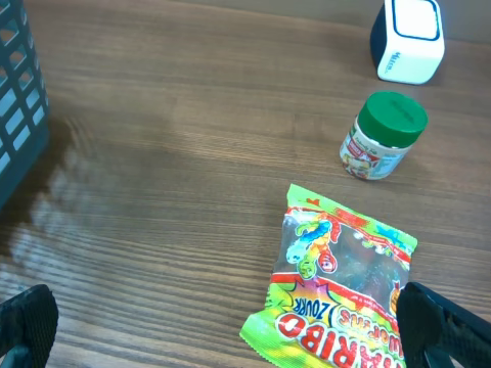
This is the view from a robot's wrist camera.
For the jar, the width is 2.5 inches.
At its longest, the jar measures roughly 4.0 inches.
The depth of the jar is 13.3 inches.
